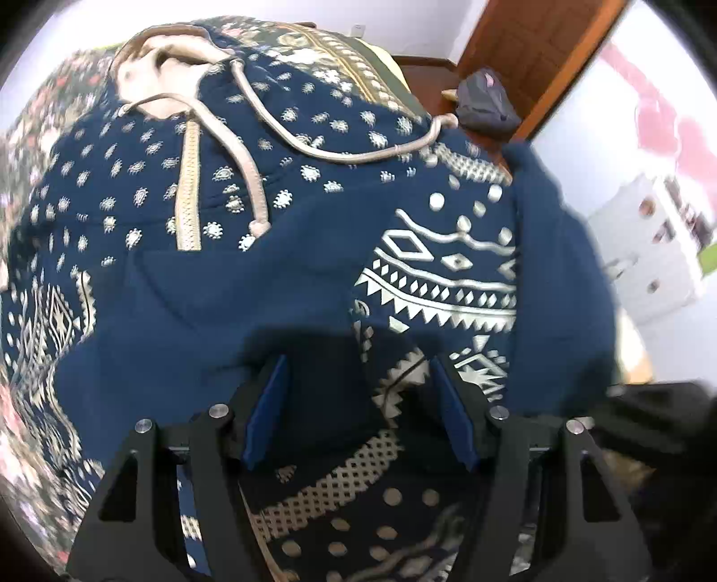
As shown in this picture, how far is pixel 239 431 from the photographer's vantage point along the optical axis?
0.067 m

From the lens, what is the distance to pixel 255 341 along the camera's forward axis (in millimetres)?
116

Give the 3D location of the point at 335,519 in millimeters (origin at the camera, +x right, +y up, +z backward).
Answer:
(-10, -100, -87)

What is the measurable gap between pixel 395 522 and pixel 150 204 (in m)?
0.215

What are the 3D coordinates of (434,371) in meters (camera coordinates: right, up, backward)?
(0.031, -0.034, -0.106)

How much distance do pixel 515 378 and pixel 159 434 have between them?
0.154 metres

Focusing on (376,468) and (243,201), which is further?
(243,201)

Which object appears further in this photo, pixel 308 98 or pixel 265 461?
pixel 308 98

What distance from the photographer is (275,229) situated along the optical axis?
132 millimetres

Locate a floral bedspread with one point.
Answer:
(41, 126)

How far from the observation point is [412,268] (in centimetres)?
12.9

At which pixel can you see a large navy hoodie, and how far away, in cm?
[314,188], 15.2 cm

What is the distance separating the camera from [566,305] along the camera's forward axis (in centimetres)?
11.4

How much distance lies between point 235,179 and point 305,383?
0.121 meters

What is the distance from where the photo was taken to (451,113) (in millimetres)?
1216

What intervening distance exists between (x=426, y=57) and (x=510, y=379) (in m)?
2.154

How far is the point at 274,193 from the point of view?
0.149m

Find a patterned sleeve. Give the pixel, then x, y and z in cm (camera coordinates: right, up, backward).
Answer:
(448, 278), at (4.3, 0.5, -12.7)

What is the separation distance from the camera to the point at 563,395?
0.108 metres

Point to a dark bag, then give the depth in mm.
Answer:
[486,105], 1033 mm

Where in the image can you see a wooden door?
(538, 58)

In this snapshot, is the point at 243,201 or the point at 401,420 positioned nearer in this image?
the point at 401,420
